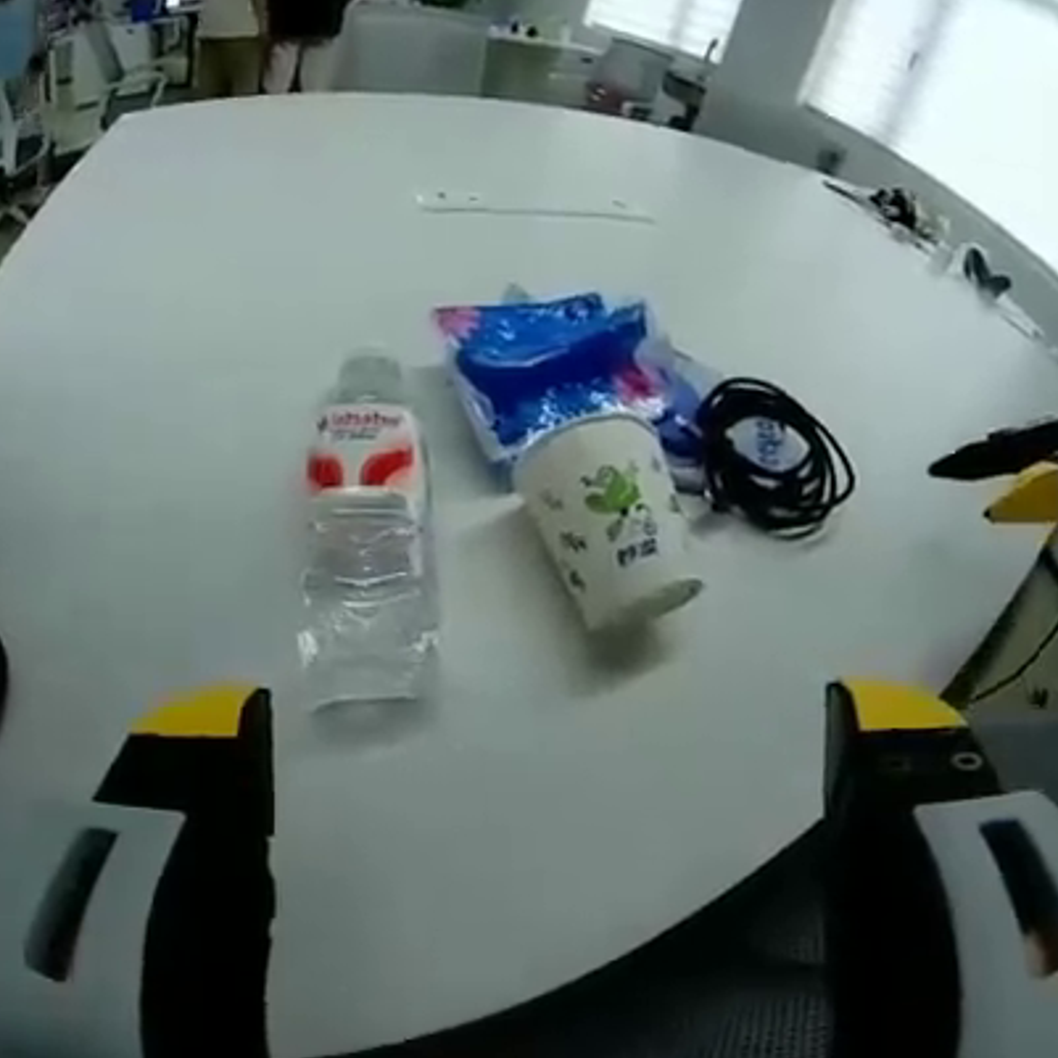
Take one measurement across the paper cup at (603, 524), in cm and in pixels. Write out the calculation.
Real size ≈ 5.8 cm
Endpoints: (550, 551), (673, 489)
Apparent size = √((673 − 550)² + (551 − 489)²) = 138 px
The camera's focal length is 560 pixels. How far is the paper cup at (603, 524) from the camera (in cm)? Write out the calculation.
Depth = focal length × real size / apparent size = 560 × 5.8 / 138 = 23.5 cm
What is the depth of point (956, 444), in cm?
46.5
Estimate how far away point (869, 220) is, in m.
1.16
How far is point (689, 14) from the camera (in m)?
2.73
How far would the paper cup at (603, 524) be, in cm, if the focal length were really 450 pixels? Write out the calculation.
Depth = focal length × real size / apparent size = 450 × 5.8 / 138 = 18.9 cm
